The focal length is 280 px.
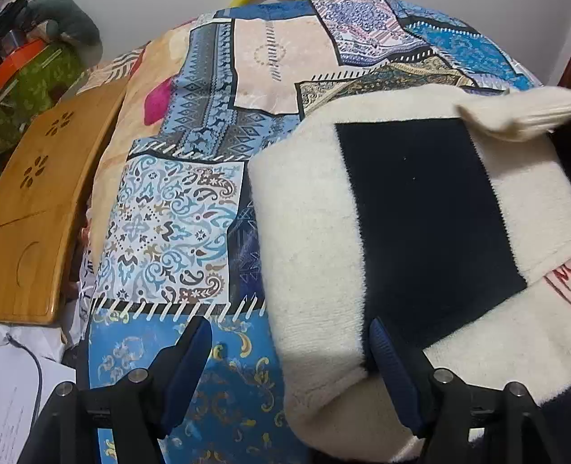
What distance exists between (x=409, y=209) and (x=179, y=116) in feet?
0.960

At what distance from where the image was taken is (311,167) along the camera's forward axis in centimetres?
16.3

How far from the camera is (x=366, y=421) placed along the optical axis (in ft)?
0.301

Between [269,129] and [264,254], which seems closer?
[264,254]

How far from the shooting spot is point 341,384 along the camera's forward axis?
0.321ft

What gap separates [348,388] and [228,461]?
88 millimetres

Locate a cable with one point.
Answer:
[40,380]

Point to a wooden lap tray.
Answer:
[34,211]

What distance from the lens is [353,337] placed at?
106mm

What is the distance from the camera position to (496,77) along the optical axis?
26.1 cm

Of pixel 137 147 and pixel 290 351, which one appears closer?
pixel 290 351

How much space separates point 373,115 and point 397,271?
0.387 feet

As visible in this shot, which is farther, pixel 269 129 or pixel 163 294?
pixel 269 129

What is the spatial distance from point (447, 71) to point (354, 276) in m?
0.354

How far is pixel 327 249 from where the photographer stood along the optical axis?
13.2 cm

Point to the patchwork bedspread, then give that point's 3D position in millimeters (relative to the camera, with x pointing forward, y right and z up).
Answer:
(209,149), at (259, -75, 82)

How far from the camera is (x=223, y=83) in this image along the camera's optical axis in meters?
0.324

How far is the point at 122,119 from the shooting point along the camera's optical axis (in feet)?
1.183

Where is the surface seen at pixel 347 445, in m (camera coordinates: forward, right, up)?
(0.088, 0.026, -0.089)

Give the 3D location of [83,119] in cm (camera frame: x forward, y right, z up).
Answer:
(39.2, -38.3, 22.0)
